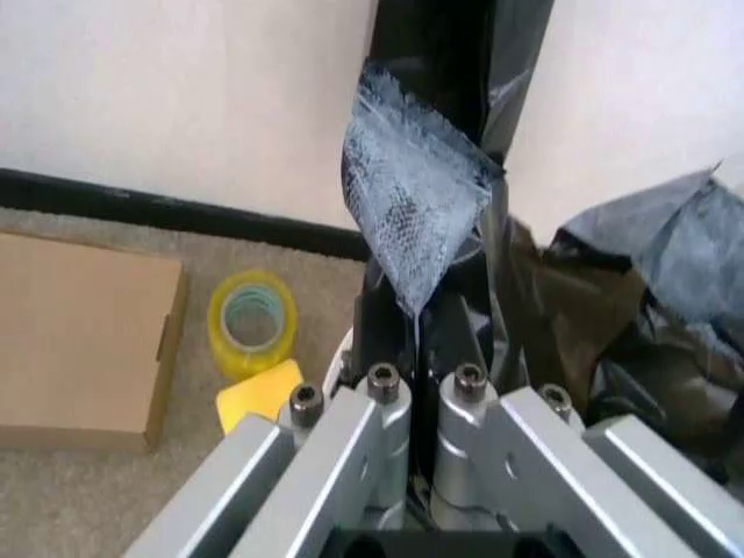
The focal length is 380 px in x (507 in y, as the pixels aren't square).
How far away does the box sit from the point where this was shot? Depth: 443 mm.
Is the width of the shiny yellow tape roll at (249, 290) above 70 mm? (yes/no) yes
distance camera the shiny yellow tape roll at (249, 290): It's about 541 mm away.
